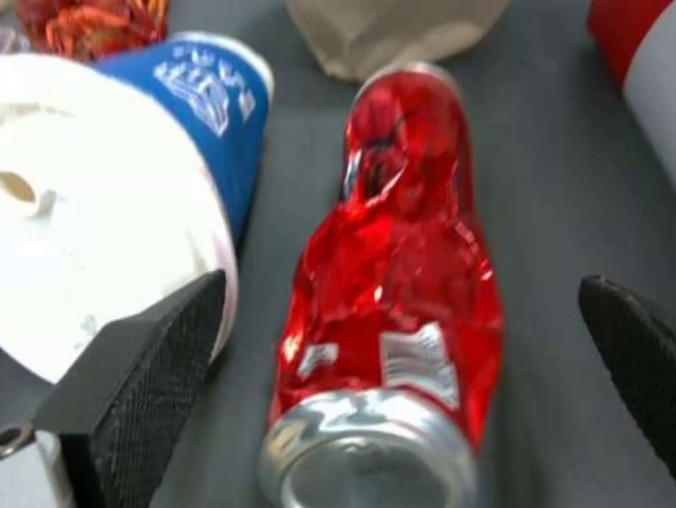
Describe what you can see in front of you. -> A crushed red can with a silver end lies on a dark grey surface between my two black gripper fingers. To the left is a blue cup with white markings and a white lid, with a crinkled red item behind it. At the top there is a light brown, paper-like object, and a red and white object is partly in view at the top right.
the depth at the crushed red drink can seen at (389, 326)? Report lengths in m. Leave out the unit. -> 0.116
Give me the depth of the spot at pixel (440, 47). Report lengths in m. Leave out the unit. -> 0.271
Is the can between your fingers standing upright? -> No, the can is lying on its side.
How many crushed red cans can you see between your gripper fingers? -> There is one crushed red can between my gripper fingers.
